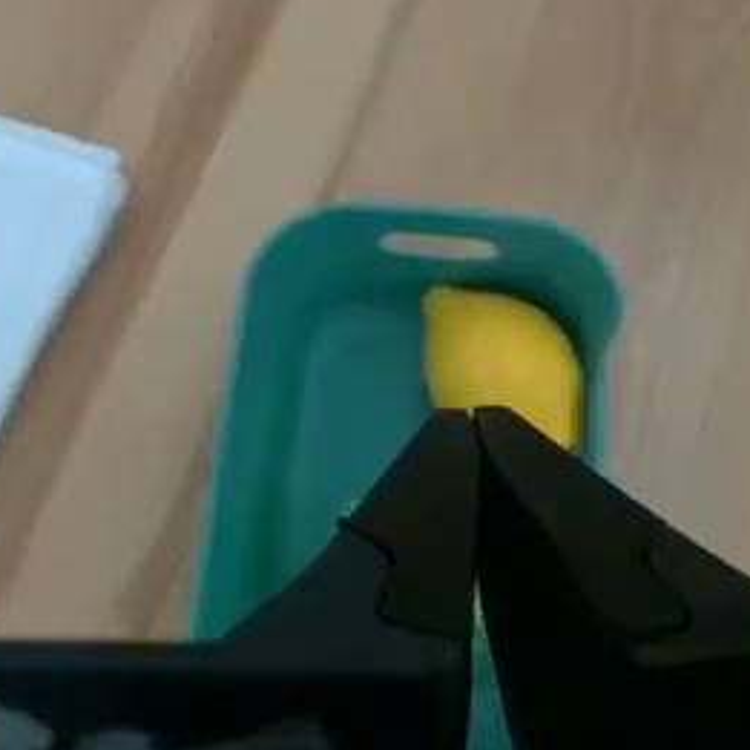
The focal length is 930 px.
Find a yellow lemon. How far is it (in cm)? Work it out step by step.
Pixel: (498, 349)
Opposite edges: (427, 335), (582, 387)
Size in the image = √((582 − 427)² + (387 − 335)²) = 163 px
Actual size ≈ 4.7 cm
Depth = focal length × actual size / size in the image = 930 × 4.7 / 163 = 26.8 cm
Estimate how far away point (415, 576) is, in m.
0.07
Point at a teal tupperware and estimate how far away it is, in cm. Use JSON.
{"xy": [326, 409], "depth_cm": 29.8}
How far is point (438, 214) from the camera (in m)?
0.26
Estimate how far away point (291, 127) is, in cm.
33.5
